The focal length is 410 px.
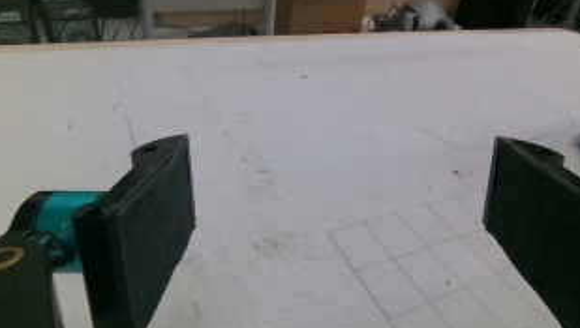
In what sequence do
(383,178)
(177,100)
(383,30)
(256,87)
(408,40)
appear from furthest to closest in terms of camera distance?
1. (383,30)
2. (408,40)
3. (256,87)
4. (177,100)
5. (383,178)

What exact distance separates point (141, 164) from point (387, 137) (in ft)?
0.700

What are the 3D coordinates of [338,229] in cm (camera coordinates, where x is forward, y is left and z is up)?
(19.3, -2.3, -3.1)

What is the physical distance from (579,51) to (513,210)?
22.28 inches

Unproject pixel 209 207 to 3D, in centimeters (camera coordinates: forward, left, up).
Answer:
(19.9, 3.9, -2.0)

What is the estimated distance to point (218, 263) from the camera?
6.71 inches

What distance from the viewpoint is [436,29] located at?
94.47 inches

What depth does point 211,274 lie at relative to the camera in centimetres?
16.6

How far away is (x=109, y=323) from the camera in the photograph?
0.224 feet

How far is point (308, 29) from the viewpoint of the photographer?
239.8 centimetres

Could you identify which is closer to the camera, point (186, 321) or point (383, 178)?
point (186, 321)

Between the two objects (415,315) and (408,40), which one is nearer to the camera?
(415,315)

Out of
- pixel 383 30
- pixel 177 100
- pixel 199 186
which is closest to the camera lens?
pixel 199 186

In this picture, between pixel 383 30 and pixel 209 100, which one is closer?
pixel 209 100

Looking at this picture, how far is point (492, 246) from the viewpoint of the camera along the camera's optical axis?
193 mm

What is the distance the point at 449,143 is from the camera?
273 millimetres

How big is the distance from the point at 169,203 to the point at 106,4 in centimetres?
246.3

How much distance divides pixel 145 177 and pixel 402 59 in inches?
15.03

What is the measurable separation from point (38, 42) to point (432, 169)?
4.738ft

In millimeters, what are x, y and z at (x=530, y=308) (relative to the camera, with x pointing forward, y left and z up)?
(165, -97, -58)

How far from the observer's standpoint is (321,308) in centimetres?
15.7

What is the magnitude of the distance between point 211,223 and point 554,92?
0.353 m

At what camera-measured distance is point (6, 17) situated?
1.252 metres
